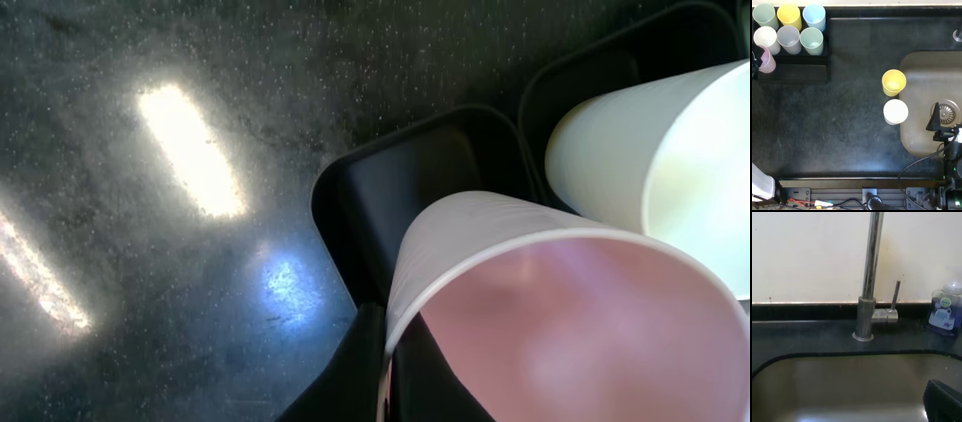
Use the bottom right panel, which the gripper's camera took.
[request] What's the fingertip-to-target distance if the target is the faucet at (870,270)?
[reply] 301 mm
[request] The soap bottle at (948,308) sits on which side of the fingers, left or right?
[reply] right
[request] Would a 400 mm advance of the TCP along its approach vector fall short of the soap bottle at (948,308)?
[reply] nope
